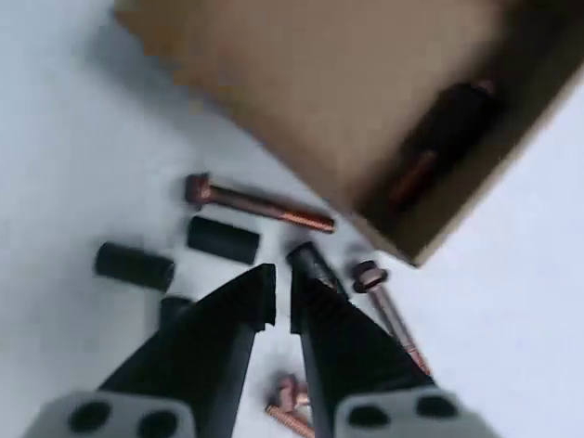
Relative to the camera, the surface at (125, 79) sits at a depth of 20.4 cm.
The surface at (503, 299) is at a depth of 22.6 cm.
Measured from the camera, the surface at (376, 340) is 10.1 cm away.
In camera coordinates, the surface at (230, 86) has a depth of 20.5 cm.
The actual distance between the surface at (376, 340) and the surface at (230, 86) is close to 14.9 cm.
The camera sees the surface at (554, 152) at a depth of 22.3 cm.
